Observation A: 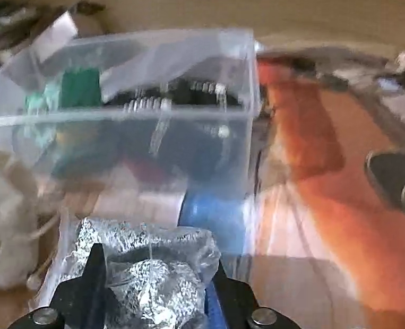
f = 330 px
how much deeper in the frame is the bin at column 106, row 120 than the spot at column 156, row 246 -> 7.4 cm
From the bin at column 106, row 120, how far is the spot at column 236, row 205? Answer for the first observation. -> 10.3 cm
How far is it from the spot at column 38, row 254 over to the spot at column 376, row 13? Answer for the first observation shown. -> 43.5 cm
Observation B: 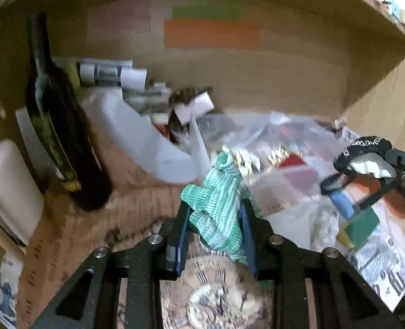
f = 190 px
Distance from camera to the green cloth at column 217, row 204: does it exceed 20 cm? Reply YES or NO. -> NO
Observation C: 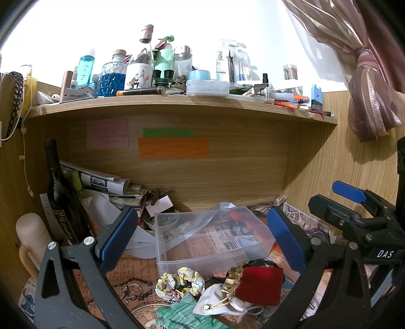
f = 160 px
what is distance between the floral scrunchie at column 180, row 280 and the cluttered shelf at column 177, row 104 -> 29.2 cm
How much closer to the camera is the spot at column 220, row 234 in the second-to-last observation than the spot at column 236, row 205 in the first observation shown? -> 12.3 cm
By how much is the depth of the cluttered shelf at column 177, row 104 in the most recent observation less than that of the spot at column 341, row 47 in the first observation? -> 15.7 cm
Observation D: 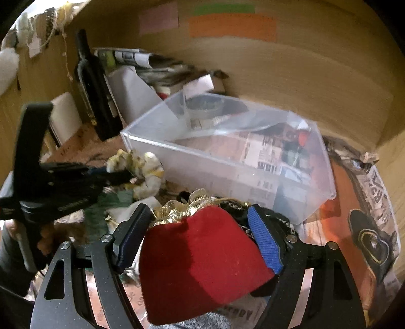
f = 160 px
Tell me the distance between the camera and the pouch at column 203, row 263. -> 7.7 cm
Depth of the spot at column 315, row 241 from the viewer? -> 13.6 cm
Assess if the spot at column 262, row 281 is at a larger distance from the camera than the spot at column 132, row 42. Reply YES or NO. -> NO
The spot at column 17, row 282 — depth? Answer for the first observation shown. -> 17.0 cm
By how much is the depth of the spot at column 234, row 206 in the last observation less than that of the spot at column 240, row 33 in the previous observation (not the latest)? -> 26.0 cm
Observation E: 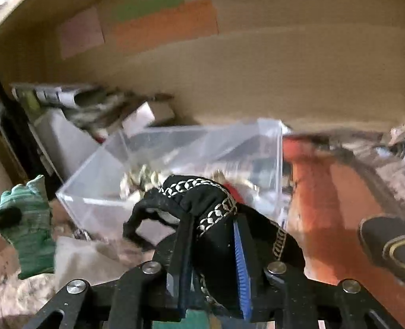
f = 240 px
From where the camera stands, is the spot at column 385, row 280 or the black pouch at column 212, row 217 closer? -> the black pouch at column 212, row 217
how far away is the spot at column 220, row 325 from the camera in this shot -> 17.4 cm
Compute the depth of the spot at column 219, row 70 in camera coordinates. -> 38.9 cm
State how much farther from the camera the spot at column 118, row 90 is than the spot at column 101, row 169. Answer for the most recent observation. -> 13.8 cm
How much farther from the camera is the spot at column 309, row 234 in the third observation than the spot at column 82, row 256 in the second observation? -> 19.0 cm
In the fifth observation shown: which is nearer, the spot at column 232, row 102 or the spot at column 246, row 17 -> the spot at column 246, row 17
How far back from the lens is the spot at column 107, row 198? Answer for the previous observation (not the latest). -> 16.3 cm
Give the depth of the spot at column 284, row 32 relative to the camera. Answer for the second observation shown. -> 31.5 cm
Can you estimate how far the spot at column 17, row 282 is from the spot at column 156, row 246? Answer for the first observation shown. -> 11.4 cm
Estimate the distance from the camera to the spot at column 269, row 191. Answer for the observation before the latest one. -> 14.3 cm
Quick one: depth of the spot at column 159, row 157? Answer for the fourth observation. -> 18.4 cm
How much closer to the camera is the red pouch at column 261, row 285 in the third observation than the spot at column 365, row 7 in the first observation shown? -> 16.2 cm
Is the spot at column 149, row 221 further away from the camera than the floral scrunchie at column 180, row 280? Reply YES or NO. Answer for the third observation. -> YES
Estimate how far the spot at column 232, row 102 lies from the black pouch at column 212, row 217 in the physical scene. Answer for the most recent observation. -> 33.2 cm
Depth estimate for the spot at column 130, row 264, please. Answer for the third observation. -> 26.7 cm
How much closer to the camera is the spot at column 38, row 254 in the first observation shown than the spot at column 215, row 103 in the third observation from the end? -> 4.2 cm
